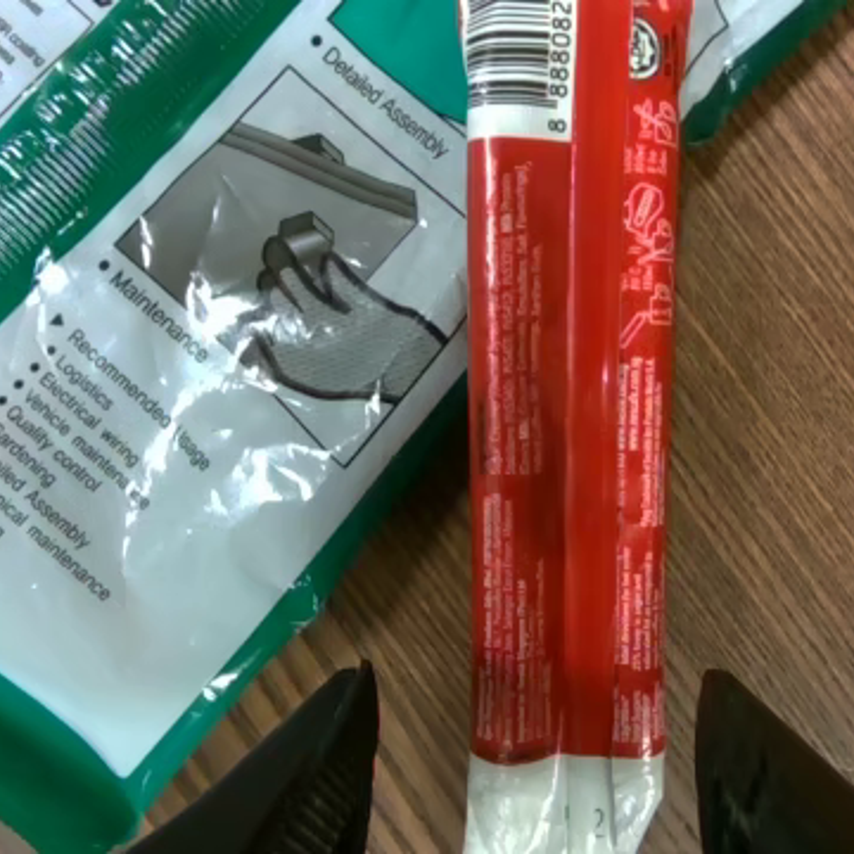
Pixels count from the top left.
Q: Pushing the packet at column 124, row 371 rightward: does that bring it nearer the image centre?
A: Yes.
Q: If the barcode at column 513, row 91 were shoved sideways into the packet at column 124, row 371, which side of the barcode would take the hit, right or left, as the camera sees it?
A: Left.
